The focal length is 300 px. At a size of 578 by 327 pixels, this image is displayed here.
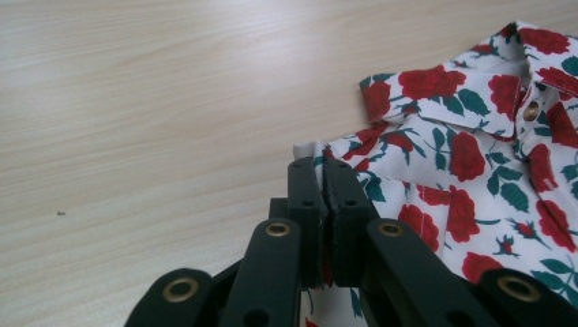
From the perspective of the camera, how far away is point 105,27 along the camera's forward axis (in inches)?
9.19

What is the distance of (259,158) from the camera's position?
18.3cm

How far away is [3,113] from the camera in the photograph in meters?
0.184

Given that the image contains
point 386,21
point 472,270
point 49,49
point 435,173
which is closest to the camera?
point 472,270

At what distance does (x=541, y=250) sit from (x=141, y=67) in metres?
0.281

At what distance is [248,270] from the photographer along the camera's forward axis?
2.28 inches

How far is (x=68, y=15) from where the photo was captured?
23.7 centimetres

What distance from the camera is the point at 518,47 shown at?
0.679 feet

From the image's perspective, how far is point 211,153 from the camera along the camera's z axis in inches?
7.17

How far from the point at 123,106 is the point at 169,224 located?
92 mm

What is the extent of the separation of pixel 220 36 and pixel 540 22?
31.3 centimetres

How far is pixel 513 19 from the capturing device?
0.955 feet

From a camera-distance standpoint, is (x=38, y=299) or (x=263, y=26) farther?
(x=263, y=26)

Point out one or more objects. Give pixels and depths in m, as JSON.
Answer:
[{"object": "collar", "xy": [470, 87], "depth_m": 0.195}]

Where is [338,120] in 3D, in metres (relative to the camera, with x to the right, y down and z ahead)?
(0.034, -0.030, 0.204)

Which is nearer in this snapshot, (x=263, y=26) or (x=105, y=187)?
(x=105, y=187)

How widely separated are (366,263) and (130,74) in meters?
0.210

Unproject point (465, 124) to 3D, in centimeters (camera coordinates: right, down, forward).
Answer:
(11.2, -2.5, 18.8)
